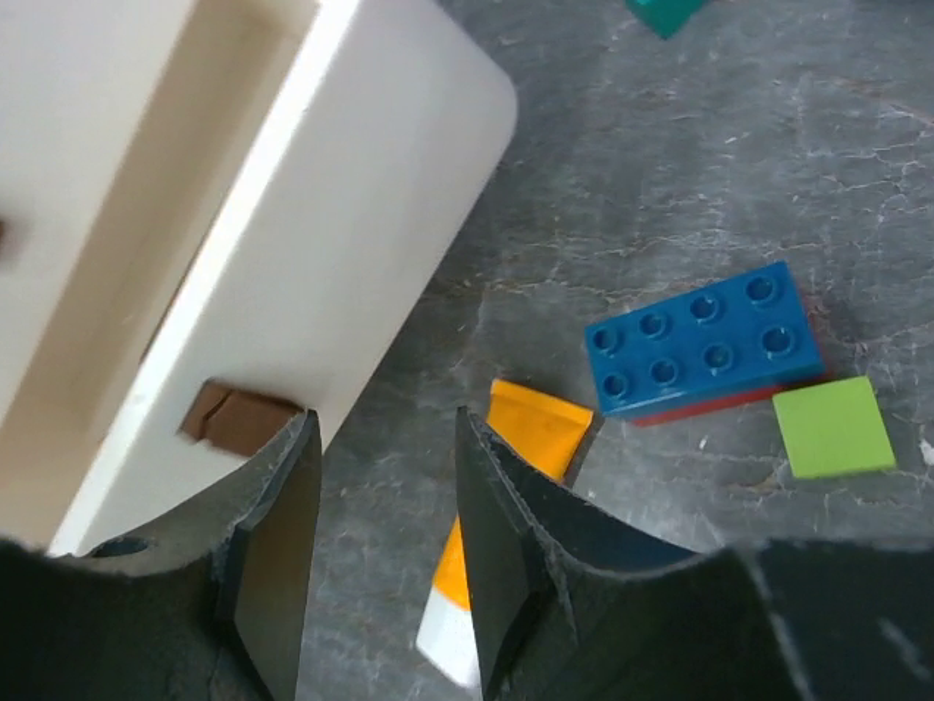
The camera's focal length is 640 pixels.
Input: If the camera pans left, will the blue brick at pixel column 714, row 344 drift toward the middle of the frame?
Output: No.
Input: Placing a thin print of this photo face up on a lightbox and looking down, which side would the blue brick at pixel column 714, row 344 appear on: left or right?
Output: Right.
